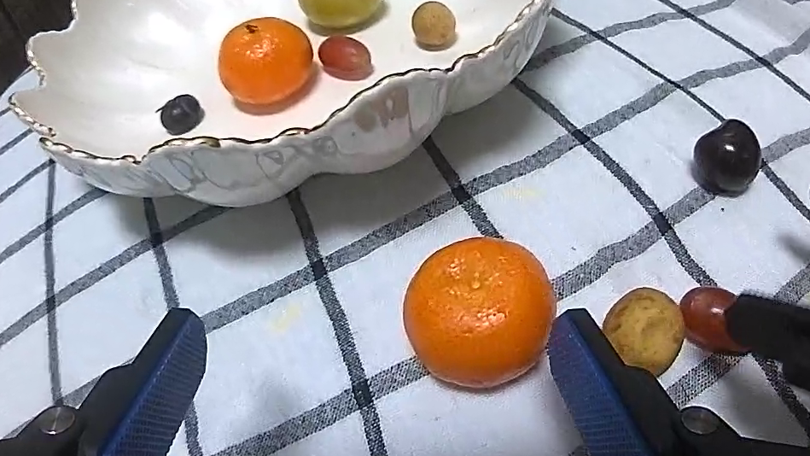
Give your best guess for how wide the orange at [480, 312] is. 0.04 m
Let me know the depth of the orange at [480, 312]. 0.13 m
